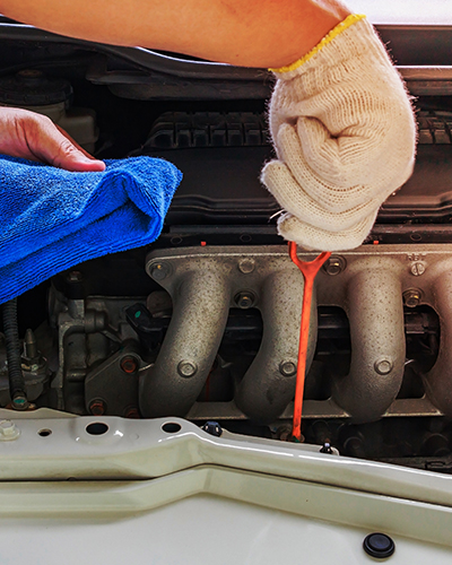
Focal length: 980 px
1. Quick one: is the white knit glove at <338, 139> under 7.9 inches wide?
yes
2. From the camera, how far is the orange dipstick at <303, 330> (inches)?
33.9
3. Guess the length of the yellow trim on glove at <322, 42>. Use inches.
2.9
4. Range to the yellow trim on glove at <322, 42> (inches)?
26.5
